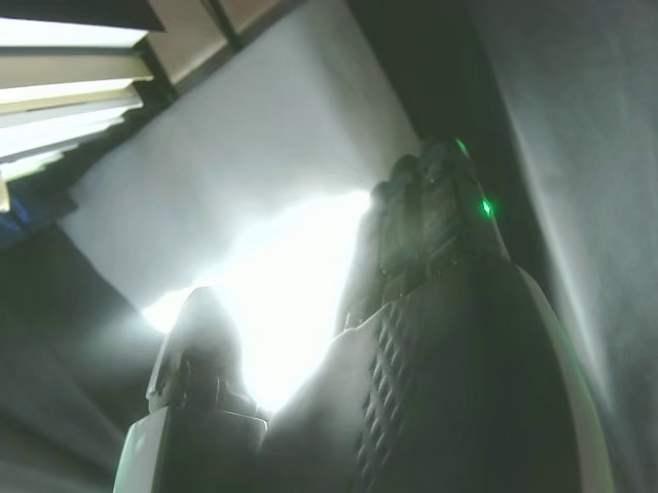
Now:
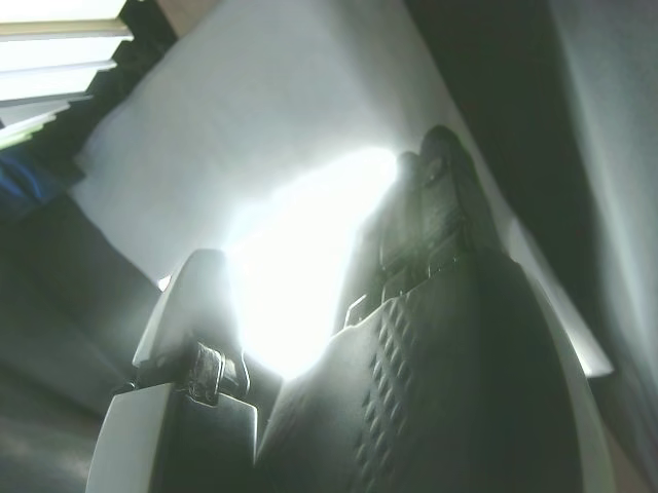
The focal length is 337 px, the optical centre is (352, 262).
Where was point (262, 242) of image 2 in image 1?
[252, 271]
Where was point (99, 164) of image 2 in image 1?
[94, 197]
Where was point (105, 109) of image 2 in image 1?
[107, 147]
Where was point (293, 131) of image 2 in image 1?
[287, 174]
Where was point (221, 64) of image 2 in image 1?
[225, 114]
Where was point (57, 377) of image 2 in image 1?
[26, 410]
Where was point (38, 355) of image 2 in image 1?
[9, 387]
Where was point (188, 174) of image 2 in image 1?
[184, 208]
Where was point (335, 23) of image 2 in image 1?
[327, 87]
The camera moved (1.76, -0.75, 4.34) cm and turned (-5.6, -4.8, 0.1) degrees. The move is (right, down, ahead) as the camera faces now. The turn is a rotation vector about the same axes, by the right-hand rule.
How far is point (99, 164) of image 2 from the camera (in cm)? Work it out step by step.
Same point in image 1: (94, 197)
Lens distortion: small
With the camera's turn undone = (94, 197) rotated by (5.6, 4.8, -0.1) degrees = (131, 167)
Parallax in x = 131 - 99 = 32 px
Pixels from centre = 131 - 352 = -221 px
Depth = (focal length * move right - pixels from centre * move ahead) / parallax = (337 * 1.76 - (-221) * 4.34) / 32 = (593.12 - (-959.14)) / 32 = 1552.26 / 32 = 48.5 cm
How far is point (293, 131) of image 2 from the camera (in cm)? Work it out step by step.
Same point in image 1: (287, 174)
Lens distortion: small
With the camera's turn undone = (287, 174) rotated by (5.6, 4.8, -0.1) degrees = (314, 139)
Parallax in x = 314 - 293 = 21 px
Pixels from centre = 314 - 352 = -38 px
Depth = (focal length * move right - pixels from centre * move ahead) / parallax = (337 * 1.76 - (-38) * 4.34) / 21 = (593.12 - (-164.92)) / 21 = 758.04 / 21 = 36.1 cm
